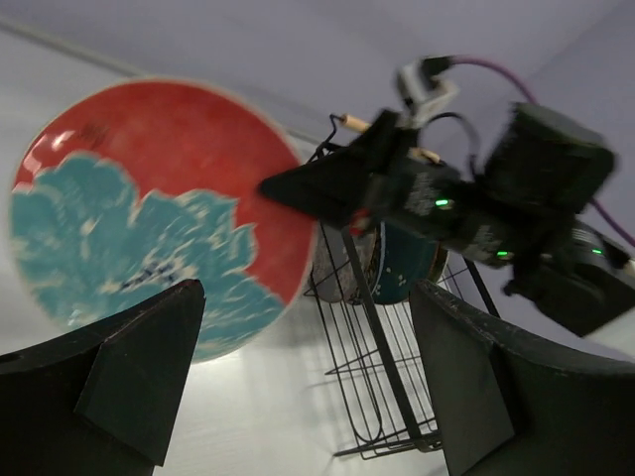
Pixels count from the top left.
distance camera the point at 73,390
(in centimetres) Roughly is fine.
7 cm
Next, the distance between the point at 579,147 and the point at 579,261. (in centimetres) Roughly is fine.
8 cm
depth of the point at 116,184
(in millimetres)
273 mm
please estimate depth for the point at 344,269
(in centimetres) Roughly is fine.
51 cm
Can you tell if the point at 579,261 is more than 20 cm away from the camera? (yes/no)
yes
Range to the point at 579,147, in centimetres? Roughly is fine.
24 cm
